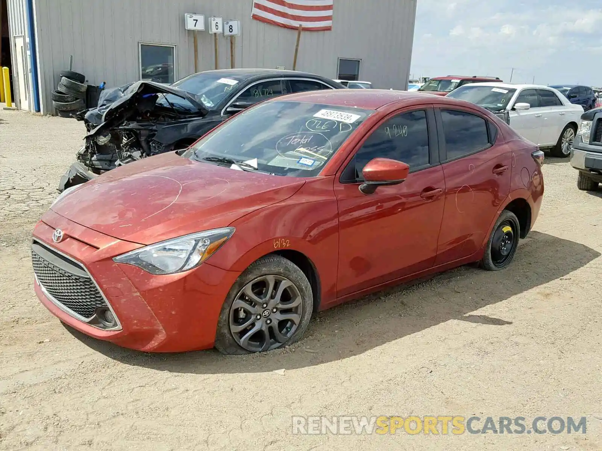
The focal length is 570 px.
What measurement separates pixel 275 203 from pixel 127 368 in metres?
1.36

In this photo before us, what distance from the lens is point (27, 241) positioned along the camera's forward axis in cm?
576

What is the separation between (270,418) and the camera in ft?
10.1

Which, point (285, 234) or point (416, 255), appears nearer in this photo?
point (285, 234)

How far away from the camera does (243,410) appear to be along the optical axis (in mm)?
3137

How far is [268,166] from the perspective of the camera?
415cm

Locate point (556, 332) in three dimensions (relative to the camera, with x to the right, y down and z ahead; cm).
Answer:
(193, 81, 434)

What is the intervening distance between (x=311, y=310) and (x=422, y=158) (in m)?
1.60

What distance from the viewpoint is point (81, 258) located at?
10.8 feet

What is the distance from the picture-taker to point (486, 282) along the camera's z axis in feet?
17.5

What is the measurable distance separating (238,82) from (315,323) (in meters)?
4.93

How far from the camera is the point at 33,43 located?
17422 millimetres

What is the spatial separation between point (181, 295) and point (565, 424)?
2262mm

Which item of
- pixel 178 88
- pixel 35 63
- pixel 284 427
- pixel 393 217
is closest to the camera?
pixel 284 427

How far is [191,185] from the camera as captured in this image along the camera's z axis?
3865 millimetres

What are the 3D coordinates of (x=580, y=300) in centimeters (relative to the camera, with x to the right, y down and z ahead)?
(243, 65, 499)

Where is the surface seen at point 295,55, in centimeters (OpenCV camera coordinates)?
(-21, -660, 2225)

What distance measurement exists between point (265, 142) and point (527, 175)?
2.75 metres

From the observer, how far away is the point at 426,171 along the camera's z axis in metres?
4.59

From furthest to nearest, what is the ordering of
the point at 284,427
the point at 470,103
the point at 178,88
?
the point at 178,88, the point at 470,103, the point at 284,427

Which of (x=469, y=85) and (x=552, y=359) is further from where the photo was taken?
(x=469, y=85)

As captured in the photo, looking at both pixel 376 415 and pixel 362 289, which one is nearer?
pixel 376 415

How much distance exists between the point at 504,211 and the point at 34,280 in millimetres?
4143
